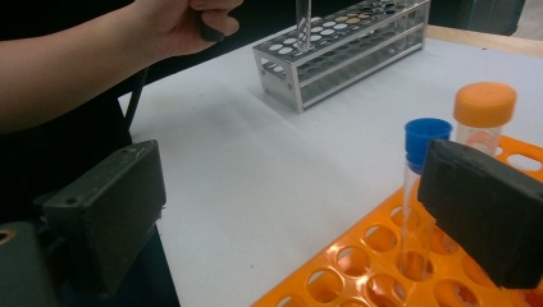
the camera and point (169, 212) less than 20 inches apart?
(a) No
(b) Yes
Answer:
(b)
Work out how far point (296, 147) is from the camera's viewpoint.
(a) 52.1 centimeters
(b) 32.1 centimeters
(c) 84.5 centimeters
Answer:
(b)
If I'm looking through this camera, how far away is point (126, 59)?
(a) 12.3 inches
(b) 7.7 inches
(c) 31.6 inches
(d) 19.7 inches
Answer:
(a)
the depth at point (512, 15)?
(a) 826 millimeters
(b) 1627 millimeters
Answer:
(b)
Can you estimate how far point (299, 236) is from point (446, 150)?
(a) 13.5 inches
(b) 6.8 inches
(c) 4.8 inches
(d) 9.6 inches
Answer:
(b)
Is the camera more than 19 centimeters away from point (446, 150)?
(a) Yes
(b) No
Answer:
(b)
